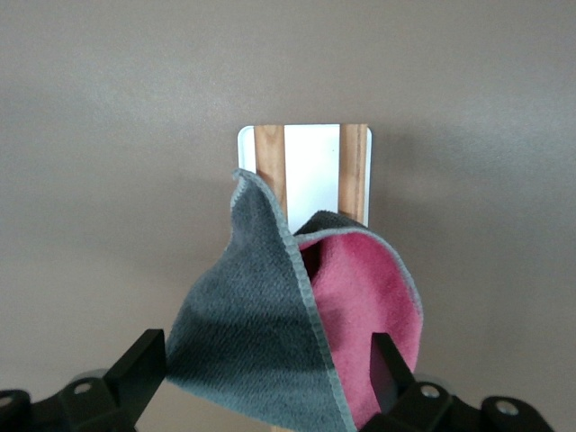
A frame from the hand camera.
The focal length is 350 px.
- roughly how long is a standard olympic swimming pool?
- 50 metres
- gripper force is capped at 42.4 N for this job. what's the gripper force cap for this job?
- 42.4 N
- distance from the spot @ 312,163 to the surface at 137,113?
- 14.8 cm
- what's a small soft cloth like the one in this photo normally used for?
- it's normally used for wiping and cleaning surfaces.
- How much extra distance from the camera does the surface at 505,38 have compared with the cloth @ 297,316?
- About 12.3 cm.
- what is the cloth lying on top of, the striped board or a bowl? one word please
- board
- the depth at the spot @ 312,163?
- 27.5 cm from the camera.
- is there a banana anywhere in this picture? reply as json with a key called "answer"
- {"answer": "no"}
